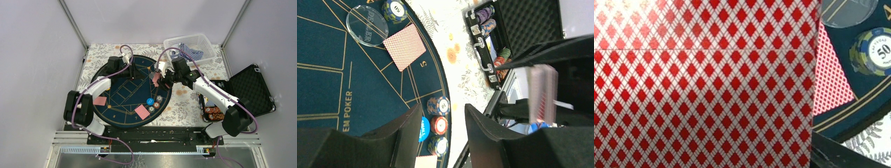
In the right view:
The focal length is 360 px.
The range from the camera to the deck near (680, 46) is 8.1 cm.
The range from the camera to the point at (876, 47) is 31.9 cm.
The range from the camera to the point at (860, 130) is 33.9 cm.
The range from the camera to the point at (858, 117) is 33.9 cm.
